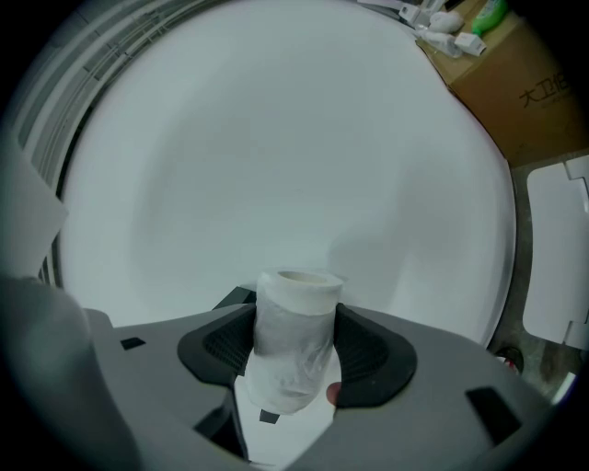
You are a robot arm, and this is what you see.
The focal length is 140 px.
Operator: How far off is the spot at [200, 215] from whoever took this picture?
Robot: About 5.9 inches.
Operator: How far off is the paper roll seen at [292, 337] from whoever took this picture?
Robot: About 2.8 inches.
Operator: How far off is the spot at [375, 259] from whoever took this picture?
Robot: About 5.9 inches.
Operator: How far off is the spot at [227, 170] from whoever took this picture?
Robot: About 5.9 inches.
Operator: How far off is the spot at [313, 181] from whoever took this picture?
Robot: About 6.0 inches.
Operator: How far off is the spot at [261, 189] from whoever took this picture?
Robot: About 5.9 inches.
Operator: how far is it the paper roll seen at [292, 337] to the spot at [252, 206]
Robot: I'd say 5.1 inches.
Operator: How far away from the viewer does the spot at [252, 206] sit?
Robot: Somewhere near 5.9 inches.
